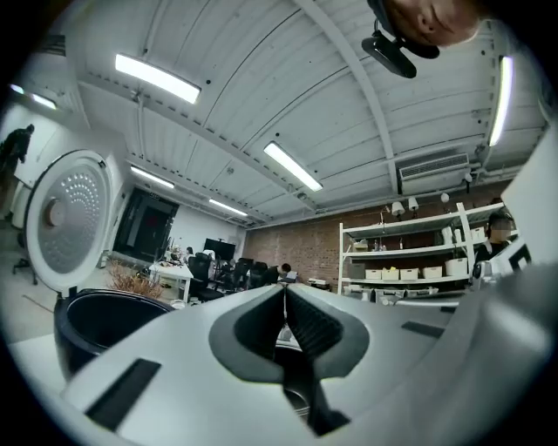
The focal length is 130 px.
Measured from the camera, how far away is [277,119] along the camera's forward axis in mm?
1500

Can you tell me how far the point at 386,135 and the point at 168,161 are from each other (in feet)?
13.433

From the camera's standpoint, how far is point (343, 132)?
152.5 cm

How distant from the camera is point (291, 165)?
5.902 feet

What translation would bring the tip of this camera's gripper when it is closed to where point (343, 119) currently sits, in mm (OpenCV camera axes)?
(790, -1377, 1234)

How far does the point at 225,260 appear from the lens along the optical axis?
4.466 m

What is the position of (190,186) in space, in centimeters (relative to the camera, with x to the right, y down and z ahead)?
(-249.7, -96.8, 310.4)

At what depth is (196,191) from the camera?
3.223 metres

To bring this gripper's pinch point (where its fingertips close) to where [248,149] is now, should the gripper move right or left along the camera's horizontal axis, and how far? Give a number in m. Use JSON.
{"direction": "left", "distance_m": 0.588}

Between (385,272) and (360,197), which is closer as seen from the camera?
(385,272)

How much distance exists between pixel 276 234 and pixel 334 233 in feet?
6.611

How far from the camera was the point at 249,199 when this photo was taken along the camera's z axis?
3.748 meters

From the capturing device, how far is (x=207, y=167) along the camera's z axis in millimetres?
2546

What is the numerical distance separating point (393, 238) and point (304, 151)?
7.421 feet

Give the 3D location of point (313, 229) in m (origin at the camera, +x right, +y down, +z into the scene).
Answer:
(0.852, 0.200, 3.488)

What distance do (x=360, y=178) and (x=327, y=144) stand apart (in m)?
1.073

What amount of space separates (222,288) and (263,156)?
159.16 inches

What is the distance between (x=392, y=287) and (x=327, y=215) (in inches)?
87.55

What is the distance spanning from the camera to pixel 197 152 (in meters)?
2.132

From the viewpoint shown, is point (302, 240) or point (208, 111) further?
point (302, 240)

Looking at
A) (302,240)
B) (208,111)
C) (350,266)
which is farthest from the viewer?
(302,240)

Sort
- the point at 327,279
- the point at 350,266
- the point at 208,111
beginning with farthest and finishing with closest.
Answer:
1. the point at 327,279
2. the point at 350,266
3. the point at 208,111

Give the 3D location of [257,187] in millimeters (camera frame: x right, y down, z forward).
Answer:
(-599, -853, 3151)

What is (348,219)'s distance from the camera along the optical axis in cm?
288.5

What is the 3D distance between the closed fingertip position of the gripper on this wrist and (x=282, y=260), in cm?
393.1

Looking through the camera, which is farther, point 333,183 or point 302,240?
point 302,240

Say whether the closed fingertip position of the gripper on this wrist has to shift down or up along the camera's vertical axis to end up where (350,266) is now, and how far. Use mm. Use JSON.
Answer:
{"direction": "down", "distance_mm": 659}
